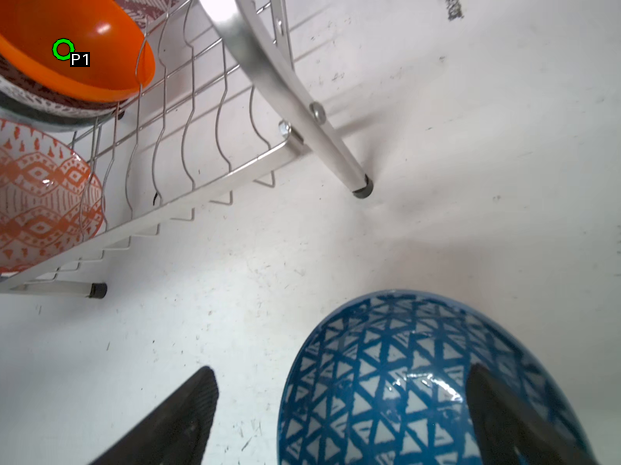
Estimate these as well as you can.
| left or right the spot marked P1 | left |
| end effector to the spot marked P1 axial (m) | 0.211 |
